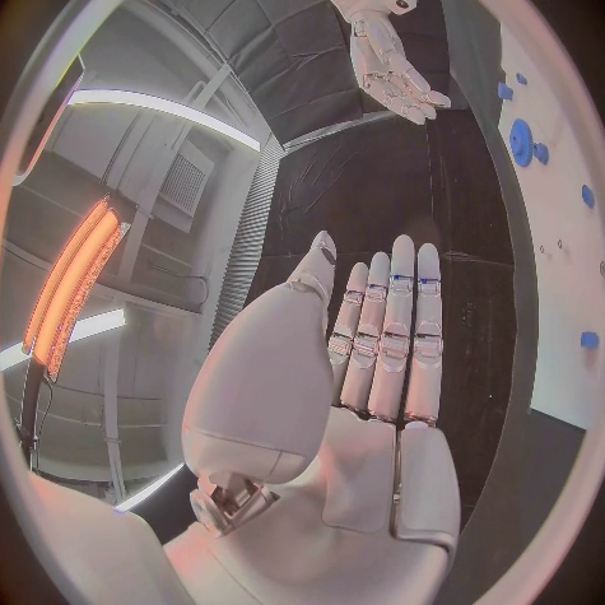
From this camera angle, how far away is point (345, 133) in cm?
97.9

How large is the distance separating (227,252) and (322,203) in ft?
3.301

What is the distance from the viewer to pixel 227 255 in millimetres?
1510

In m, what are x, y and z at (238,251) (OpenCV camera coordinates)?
(-0.555, -0.357, 1.419)

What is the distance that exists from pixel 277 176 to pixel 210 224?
93.7 centimetres

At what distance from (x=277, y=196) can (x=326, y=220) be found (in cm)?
55.7

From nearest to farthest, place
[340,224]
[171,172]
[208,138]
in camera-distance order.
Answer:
[340,224] → [171,172] → [208,138]

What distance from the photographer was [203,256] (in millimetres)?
1676

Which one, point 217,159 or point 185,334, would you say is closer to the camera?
point 185,334

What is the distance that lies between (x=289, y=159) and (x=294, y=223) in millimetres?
592

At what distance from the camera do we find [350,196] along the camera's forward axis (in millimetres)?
856

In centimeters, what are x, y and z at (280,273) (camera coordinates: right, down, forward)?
(-13.4, -14.6, 105.4)

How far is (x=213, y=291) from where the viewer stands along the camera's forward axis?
1520 millimetres

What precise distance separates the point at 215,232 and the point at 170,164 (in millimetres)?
777

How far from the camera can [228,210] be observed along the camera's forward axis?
1667mm

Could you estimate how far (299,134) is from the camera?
1151 millimetres

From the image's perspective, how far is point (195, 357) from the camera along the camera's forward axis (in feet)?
4.825

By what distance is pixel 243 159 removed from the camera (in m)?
1.820

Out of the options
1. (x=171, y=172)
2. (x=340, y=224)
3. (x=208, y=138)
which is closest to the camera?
(x=340, y=224)

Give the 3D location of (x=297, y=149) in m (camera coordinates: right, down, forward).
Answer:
(-0.046, -1.029, 1.236)

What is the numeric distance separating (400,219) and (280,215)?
797 millimetres

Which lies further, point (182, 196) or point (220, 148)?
point (220, 148)

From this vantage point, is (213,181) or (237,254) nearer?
(237,254)
